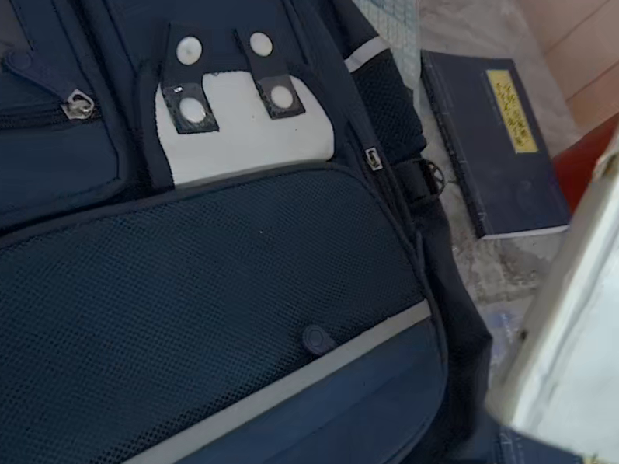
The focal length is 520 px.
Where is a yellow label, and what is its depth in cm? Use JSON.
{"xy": [501, 78], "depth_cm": 56.0}
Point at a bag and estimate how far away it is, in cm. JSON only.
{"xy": [56, 305], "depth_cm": 19.8}
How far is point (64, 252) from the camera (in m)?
0.205
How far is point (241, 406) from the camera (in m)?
0.224
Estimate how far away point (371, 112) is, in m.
0.366
